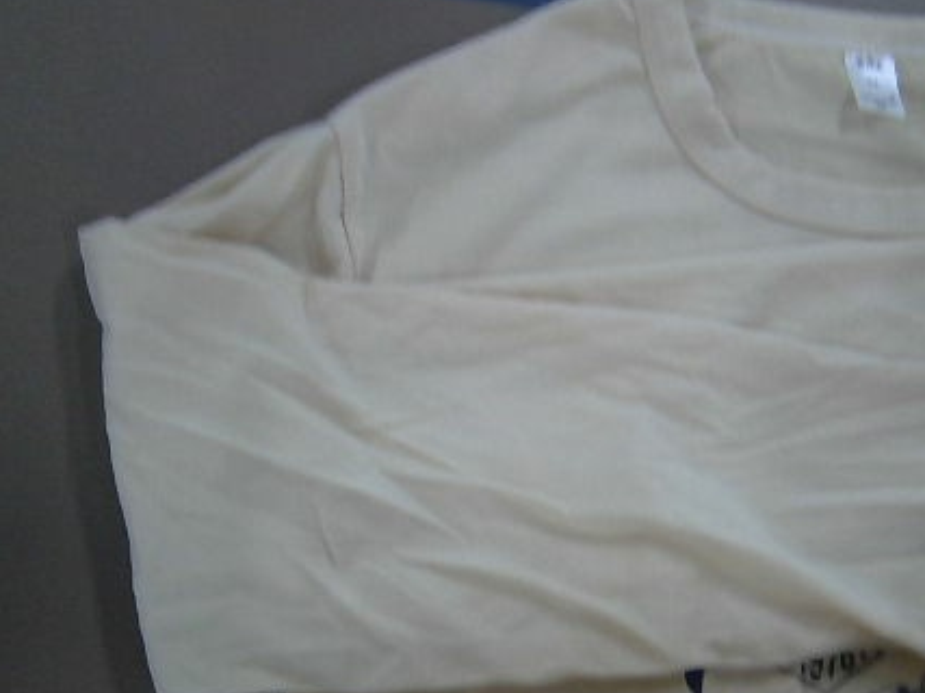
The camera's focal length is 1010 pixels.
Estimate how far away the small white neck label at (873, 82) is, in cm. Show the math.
Actual span ≈ 2.4 cm
Edges: (867, 52), (880, 114)
Span in the image = sqrt((880 - 867)^2 + (114 - 52)^2) = 63 px
Distance = focal length * actual span / span in the image = 1010 * 2.4 / 63 = 38.5 cm
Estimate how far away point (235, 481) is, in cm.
29.7
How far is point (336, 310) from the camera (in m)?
0.323
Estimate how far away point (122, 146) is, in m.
0.324
